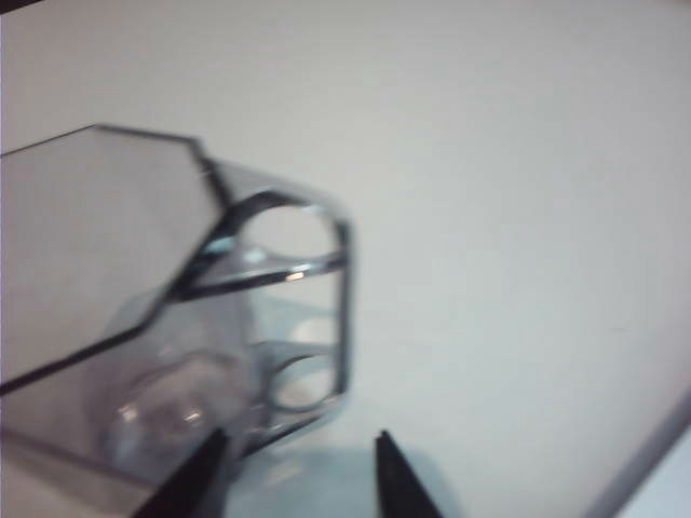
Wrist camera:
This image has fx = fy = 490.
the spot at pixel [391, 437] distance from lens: 172 mm.
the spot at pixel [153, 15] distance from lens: 444 mm.
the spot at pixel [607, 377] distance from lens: 186 mm.
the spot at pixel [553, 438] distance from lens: 173 mm.
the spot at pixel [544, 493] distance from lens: 162 mm.
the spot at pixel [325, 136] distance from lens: 302 mm.
